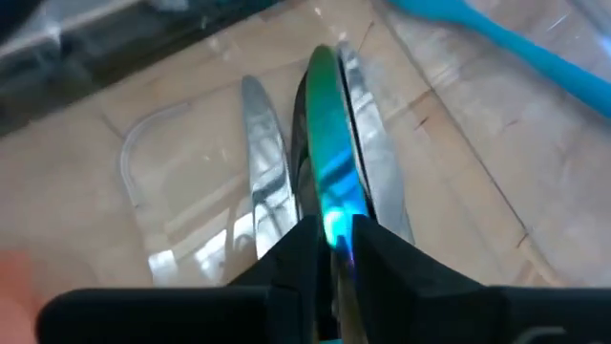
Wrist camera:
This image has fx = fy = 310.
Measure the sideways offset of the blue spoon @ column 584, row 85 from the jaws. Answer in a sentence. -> Measured left/right from the fingertips, the blue spoon @ column 584, row 85 sits 6.1in right.
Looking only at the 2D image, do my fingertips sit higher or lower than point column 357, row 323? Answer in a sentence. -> In the 2D image, the fingertips appear higher than point column 357, row 323.
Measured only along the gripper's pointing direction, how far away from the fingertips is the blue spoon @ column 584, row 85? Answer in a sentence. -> The remaining forward travel before the fingers are even with the blue spoon @ column 584, row 85 is 3.7in.
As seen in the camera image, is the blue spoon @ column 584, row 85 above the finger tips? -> Yes.
